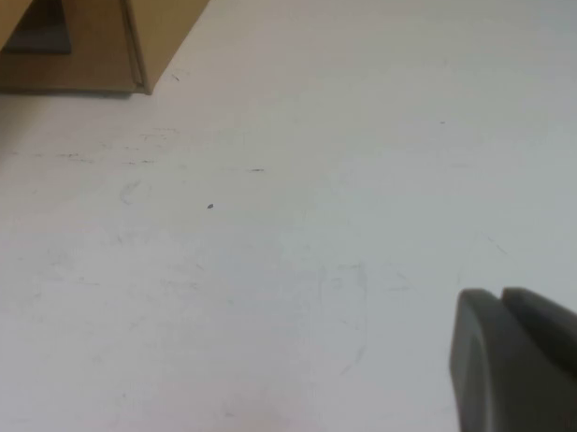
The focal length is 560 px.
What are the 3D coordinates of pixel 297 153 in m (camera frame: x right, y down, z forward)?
(0.007, -0.045, 0.405)

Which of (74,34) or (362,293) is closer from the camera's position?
(362,293)

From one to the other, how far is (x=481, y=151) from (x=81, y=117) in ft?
1.000

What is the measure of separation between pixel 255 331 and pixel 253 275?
0.130 feet

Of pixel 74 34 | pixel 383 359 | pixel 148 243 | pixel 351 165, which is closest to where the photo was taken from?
pixel 383 359

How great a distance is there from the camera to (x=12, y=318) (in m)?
0.290

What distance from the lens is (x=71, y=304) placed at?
0.975 feet

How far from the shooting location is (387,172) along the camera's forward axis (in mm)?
385

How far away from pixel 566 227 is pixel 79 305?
11.00 inches

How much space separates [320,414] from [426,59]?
373 millimetres

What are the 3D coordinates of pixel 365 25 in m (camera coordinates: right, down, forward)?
(0.078, -0.193, 0.583)

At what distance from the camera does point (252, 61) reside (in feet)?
1.722

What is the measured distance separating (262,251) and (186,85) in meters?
0.224

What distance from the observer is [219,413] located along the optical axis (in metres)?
0.246

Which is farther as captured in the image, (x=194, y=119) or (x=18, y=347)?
(x=194, y=119)

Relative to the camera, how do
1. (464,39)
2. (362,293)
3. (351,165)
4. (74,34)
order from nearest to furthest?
1. (362,293)
2. (351,165)
3. (74,34)
4. (464,39)

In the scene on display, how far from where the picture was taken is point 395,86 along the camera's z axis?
481 millimetres

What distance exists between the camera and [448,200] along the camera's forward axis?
360mm

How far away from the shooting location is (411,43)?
0.547 m

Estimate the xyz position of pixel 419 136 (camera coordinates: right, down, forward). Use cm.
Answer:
(9.6, -5.8, 41.8)

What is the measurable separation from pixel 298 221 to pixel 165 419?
146mm

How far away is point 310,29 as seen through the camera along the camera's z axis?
580mm
